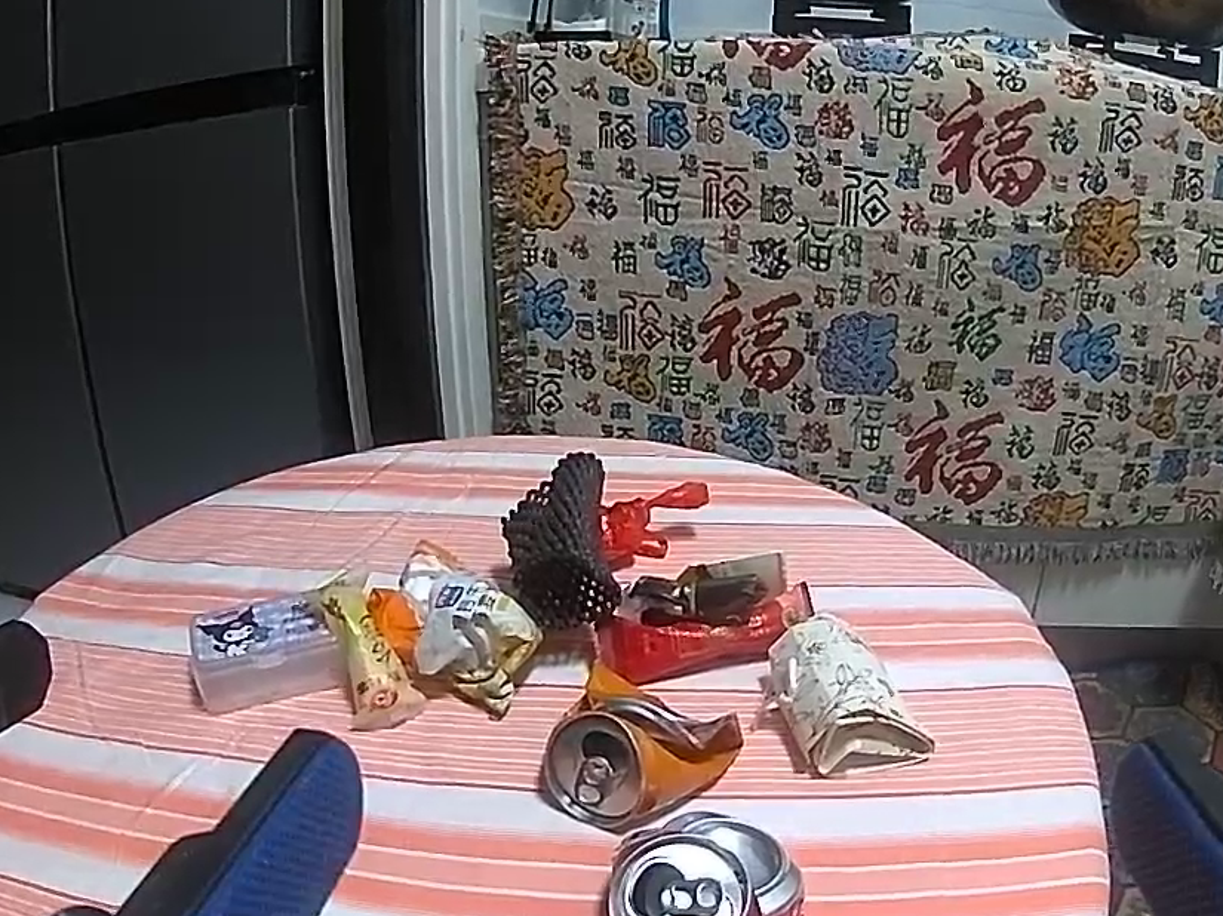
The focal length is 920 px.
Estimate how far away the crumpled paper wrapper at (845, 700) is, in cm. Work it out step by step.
Physical size ≈ 5.3 cm
Edge pixels: (792, 736), (887, 673)
Size in pixels = √((887 - 792)² + (736 - 673)²) = 114 px
Depth = focal length · physical size / size in pixels = 920 · 5.3 / 114 = 42.8 cm
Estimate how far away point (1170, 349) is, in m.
0.956
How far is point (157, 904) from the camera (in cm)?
7.0
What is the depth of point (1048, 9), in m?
1.365
